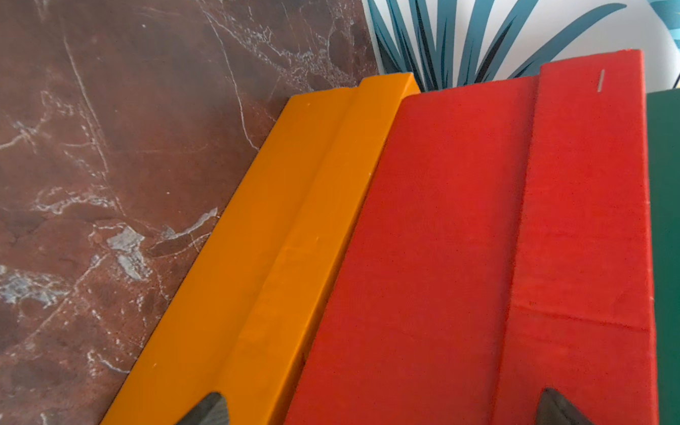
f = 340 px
- sensor-to-spot at 146,157 distance: 21.9 cm
- far object the spot at 328,75 vs the spot at 133,423: The spot at 328,75
- the spot at 250,378 depth estimate: 16.3 cm
- range to the spot at 15,213: 18.1 cm
- depth of the spot at 204,91: 24.1 cm
